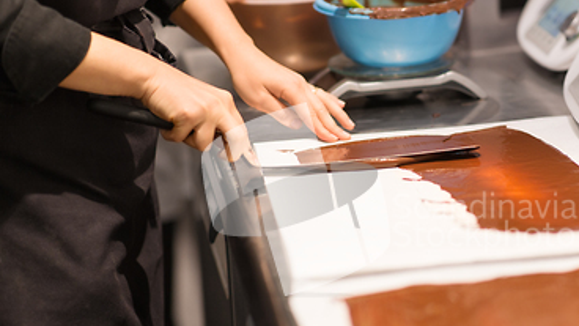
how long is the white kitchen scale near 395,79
around 0.22 meters
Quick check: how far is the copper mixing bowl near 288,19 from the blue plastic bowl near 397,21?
around 0.19 meters
